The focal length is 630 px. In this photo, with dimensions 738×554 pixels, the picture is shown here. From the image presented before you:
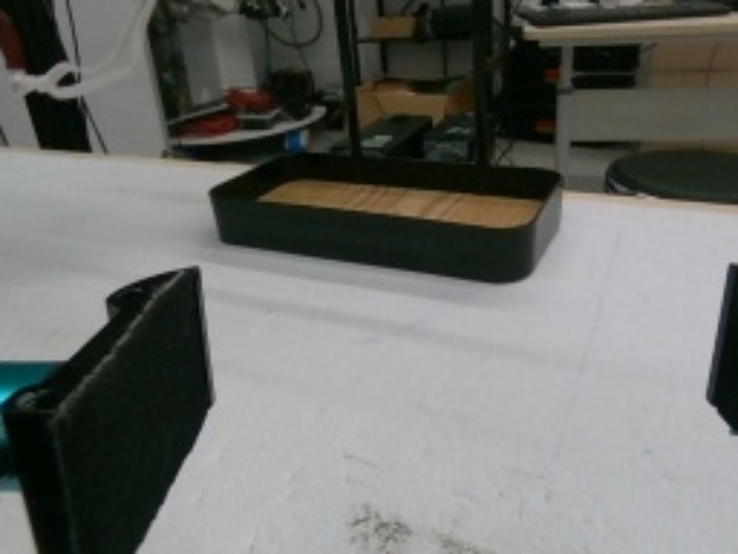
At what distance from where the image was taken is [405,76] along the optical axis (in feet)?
10.030

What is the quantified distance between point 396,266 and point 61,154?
0.439 m

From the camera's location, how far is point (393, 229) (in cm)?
33.1

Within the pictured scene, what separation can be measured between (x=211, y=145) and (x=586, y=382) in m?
2.453

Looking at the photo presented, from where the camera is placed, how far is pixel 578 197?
1.402 ft

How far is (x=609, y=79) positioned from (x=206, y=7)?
1.634 meters

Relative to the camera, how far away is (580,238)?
14.46 inches

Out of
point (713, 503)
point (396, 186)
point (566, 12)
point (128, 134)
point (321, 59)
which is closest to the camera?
point (713, 503)

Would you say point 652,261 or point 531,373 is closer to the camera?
point 531,373

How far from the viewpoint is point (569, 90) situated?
69.98 inches

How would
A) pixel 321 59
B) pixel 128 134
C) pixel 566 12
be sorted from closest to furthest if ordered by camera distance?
pixel 566 12, pixel 128 134, pixel 321 59

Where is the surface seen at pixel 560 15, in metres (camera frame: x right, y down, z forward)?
(0.430, -0.584, 1.381)

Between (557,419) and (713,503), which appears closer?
(713,503)

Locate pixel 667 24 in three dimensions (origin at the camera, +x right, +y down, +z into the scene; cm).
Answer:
(67.3, -56.9, 138.0)

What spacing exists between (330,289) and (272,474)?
0.430ft

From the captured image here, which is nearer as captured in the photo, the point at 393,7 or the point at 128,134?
the point at 128,134

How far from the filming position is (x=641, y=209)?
40.1 cm

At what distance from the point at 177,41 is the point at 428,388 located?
271.3 cm

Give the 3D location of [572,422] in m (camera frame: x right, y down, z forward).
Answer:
(0.074, 0.053, 0.224)

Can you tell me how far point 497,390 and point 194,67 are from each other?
2.709 metres

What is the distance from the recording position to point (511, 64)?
274.5 cm

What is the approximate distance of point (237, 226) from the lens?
0.375 metres

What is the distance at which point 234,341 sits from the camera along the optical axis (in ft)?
0.950
